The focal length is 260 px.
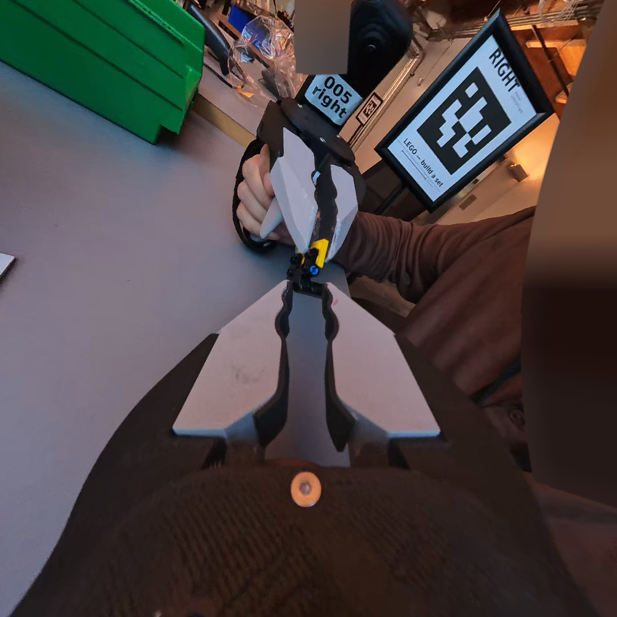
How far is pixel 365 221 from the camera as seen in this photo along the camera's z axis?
0.38 m

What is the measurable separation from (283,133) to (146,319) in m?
0.15

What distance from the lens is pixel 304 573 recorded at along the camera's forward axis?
0.04m

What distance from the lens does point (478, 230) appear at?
1.175 ft

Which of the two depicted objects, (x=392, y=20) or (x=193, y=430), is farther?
(x=392, y=20)

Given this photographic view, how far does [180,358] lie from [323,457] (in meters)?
0.11

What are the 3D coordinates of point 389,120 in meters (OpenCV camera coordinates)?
(1.525, -3.555, 4.883)

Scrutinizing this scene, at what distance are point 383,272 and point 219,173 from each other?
11.52 inches

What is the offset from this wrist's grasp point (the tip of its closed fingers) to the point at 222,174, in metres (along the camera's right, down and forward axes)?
(-0.115, -0.163, 0.194)

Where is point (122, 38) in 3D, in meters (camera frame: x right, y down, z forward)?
(-0.158, -0.229, 0.220)

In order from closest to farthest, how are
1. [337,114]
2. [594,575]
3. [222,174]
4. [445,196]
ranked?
1. [594,575]
2. [337,114]
3. [222,174]
4. [445,196]

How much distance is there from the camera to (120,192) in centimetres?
21.4

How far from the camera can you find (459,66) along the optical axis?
554 mm

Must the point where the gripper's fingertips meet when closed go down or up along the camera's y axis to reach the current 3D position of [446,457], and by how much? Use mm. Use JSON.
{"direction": "down", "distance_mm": 49}

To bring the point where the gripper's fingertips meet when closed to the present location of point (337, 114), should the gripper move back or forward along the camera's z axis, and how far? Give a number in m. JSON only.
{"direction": "forward", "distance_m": 0.070}

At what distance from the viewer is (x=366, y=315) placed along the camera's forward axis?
0.10m

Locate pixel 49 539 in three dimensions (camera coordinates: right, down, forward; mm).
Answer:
(-90, 80, 90)

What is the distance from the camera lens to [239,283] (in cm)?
23.2

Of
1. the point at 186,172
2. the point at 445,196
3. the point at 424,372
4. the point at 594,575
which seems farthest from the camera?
the point at 445,196

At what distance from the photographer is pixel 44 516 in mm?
92

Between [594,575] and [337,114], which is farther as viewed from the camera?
[337,114]

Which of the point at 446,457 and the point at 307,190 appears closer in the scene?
the point at 446,457

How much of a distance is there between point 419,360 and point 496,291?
26.4 centimetres

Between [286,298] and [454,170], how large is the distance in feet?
2.52

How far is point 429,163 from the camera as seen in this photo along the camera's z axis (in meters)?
0.67

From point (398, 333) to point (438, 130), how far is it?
0.56m

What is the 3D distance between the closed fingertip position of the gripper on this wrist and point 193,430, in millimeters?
103
